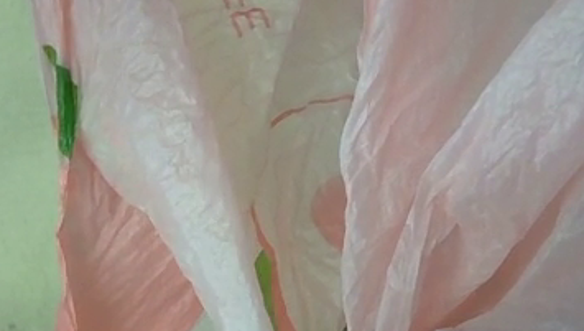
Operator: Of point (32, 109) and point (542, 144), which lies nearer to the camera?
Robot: Point (542, 144)
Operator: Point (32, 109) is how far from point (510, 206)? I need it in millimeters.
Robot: ~264 millimeters
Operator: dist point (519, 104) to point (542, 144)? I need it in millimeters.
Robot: ~9 millimeters
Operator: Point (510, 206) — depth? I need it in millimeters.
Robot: ~131 millimeters
